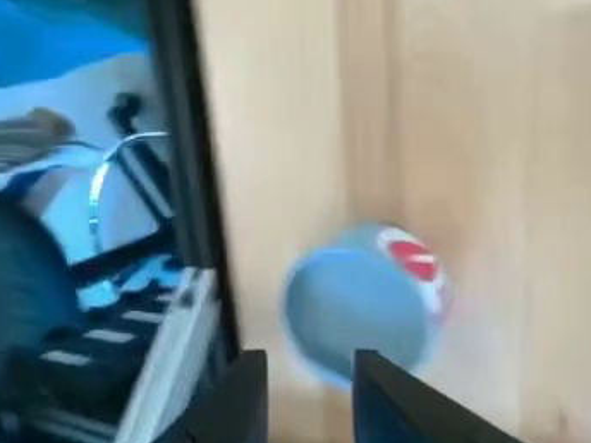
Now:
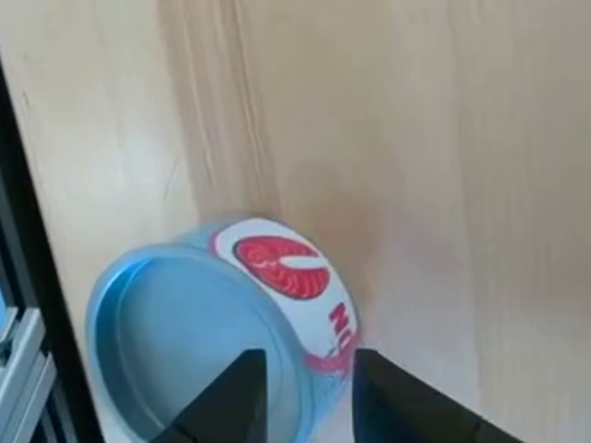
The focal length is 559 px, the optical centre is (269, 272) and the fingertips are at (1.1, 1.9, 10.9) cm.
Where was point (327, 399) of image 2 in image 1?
[435, 337]
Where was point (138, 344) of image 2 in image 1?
[312, 299]
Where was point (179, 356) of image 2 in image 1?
[341, 307]
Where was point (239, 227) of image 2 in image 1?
[387, 233]
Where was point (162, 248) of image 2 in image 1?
[342, 247]
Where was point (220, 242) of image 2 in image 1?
[379, 243]
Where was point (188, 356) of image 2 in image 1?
[345, 308]
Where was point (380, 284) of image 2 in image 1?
[467, 272]
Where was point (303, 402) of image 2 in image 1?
[425, 338]
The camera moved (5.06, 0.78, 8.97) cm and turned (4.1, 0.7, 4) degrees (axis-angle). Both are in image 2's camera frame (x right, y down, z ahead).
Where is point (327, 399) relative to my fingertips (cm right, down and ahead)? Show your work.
Match in image 1: (435, 337)
Lens distortion: small
Without the rotation = (435, 337) rotated by (-4.1, -0.7, -4) degrees = (435, 366)
Shift in x = 435 - 327 = 108 px
Pixels from centre = 435 - 269 = 166 px
Depth = (focal length * move right - pixels from centre * move ahead) / shift = (559 * 5.06 - 166 * 8.97) / 108 = (2828.54 - 1489.02) / 108 = 1339.52 / 108 = 12.4 cm
Right of the camera = (x - centre x) * depth / focal length = (327 - 269) * 12.4 / 559 = 1.3 cm
Down from the camera = (y - centre y) * depth / focal length = (399 - 272) * 12.4 / 559 = 2.8 cm
From the fingertips = (right, down, depth) - fingertips = (1.3, 2.8, 12.4) - (1.1, 1.9, 10.9) = (0.2, 0.9, 1.5) cm
If I closed now, would that point be between the fingertips? maybe
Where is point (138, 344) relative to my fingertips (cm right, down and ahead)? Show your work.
Match in image 1: (312, 299)
Lens distortion: small
Without the rotation = (312, 299) rotated by (-4.1, -0.7, -4) degrees = (309, 336)
Shift in x = 309 - 138 = 171 px
Pixels from centre = 309 - 269 = 40 px
Depth = (focal length * move right - pixels from centre * move ahead) / shift = (559 * 5.06 - 40 * 8.97) / 171 = (2828.54 - 358.8) / 171 = 2469.74 / 171 = 14.4 cm
Right of the camera = (x - centre x) * depth / focal length = (138 - 269) * 14.4 / 559 = -3.4 cm
Down from the camera = (y - centre y) * depth / focal length = (344 - 272) * 14.4 / 559 = 1.9 cm
From the fingertips = (right, down, depth) - fingertips = (-3.4, 1.9, 14.4) - (1.1, 1.9, 10.9) = (-4.5, 0.0, 3.5) cm
If I closed now, would that point be between the fingertips? no
